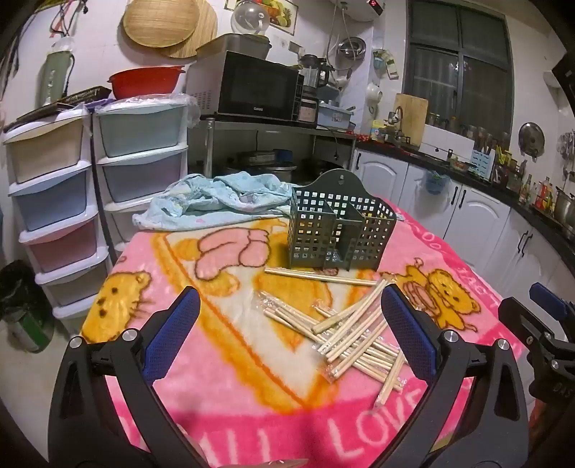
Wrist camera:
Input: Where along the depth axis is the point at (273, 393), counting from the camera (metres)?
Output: approximately 0.179m
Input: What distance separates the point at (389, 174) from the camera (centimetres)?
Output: approximately 141.9cm
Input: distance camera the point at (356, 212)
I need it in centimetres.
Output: approximately 36.5cm
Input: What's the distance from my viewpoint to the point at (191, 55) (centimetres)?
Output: approximately 74.4cm
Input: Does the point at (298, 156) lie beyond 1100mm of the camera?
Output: yes
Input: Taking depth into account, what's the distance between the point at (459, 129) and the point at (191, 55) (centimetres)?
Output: approximately 207.0cm
